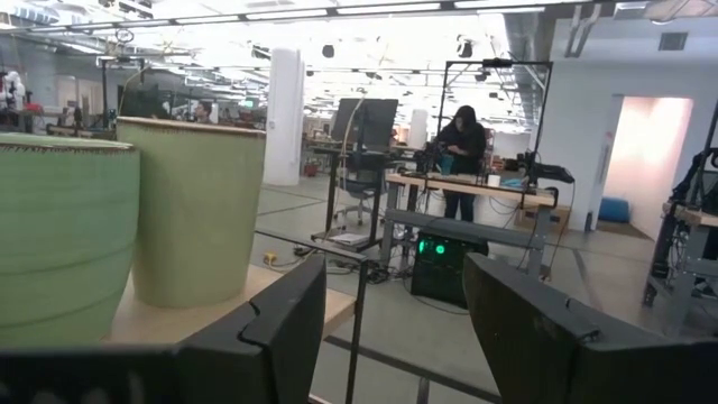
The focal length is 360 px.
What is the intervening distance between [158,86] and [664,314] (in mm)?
5737

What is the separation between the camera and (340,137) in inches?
125.85

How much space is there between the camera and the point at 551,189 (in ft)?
8.941

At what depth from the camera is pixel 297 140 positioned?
17.074 feet

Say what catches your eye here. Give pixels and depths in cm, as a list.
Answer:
- white mug [494, 181]: 275.2 cm
- green mug [62, 236]: 15.3 cm

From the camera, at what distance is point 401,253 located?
3.116 metres

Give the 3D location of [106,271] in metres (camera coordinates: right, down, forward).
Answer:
(-0.124, 0.033, 0.176)

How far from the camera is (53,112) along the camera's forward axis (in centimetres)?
440.6

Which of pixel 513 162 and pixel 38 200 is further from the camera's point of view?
pixel 513 162

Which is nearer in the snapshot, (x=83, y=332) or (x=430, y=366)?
(x=83, y=332)

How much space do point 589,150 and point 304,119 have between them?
13.332ft

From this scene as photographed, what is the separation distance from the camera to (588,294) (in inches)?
111.79

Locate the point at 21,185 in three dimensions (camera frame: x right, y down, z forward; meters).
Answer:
(-0.131, -0.007, 0.140)

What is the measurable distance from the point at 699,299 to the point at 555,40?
390.7 cm

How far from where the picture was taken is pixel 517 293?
0.078 metres

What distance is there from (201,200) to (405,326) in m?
2.131

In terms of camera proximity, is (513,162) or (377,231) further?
(377,231)

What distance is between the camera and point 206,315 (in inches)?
8.99
